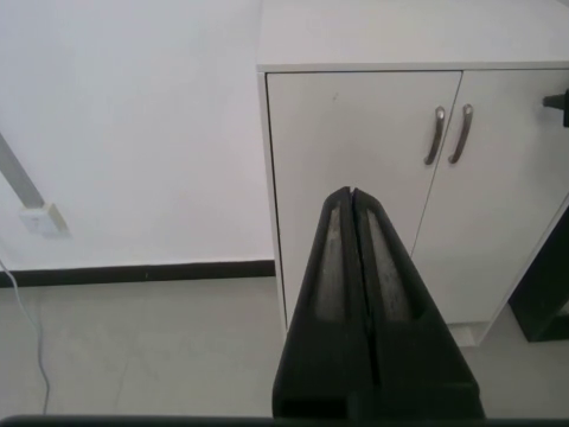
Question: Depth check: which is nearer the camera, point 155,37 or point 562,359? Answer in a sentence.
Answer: Looking at point 155,37 and point 562,359, the camera sits closer to point 155,37.

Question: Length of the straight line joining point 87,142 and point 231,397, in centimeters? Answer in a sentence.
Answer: The straight-line distance between point 87,142 and point 231,397 is 70.4 cm.

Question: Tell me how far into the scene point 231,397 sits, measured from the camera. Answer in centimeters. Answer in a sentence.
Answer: The photo places point 231,397 at a depth of 100.4 cm.

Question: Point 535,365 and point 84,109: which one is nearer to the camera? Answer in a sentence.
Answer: Between point 84,109 and point 535,365, the nearer to the camera turns out to be point 84,109.

